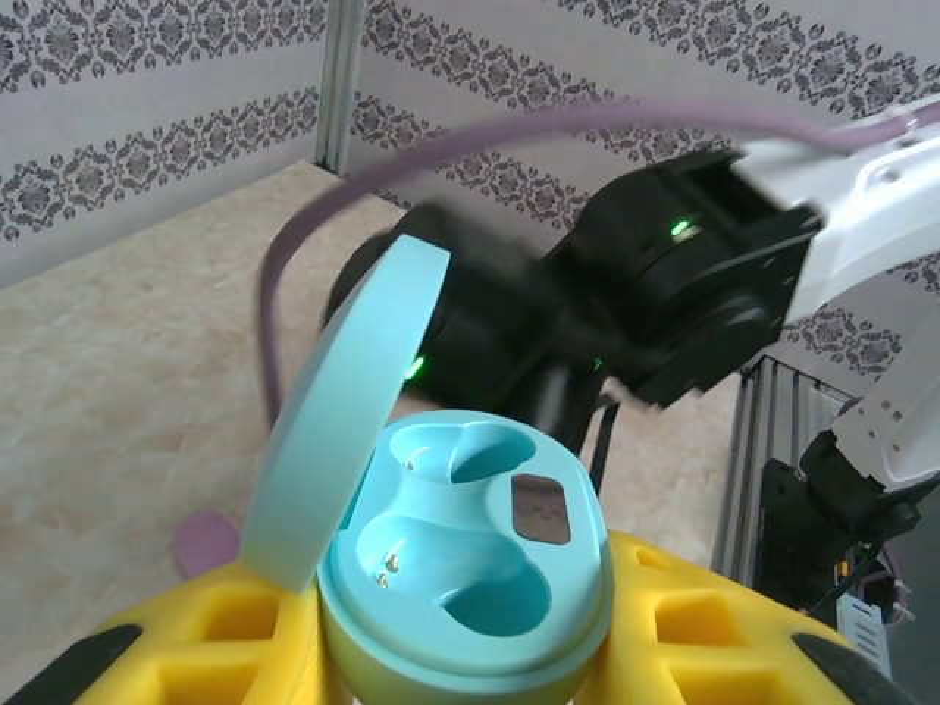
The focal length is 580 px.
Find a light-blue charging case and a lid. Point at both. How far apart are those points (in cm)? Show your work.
Light-blue charging case: pixel (448, 529), depth ≈ 8.1 cm
Lid: pixel (341, 403), depth ≈ 6.5 cm
Difference in the image plane ≈ 2.2 cm
Depth difference = 8.1 - 6.5 = 1.6 cm
Total distance = √(difference in the image plane² + depth difference²) = √(2.2² + 1.6²) = 2.7 cm
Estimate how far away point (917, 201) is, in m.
0.211
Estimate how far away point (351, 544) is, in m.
0.074
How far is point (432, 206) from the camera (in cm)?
19.9
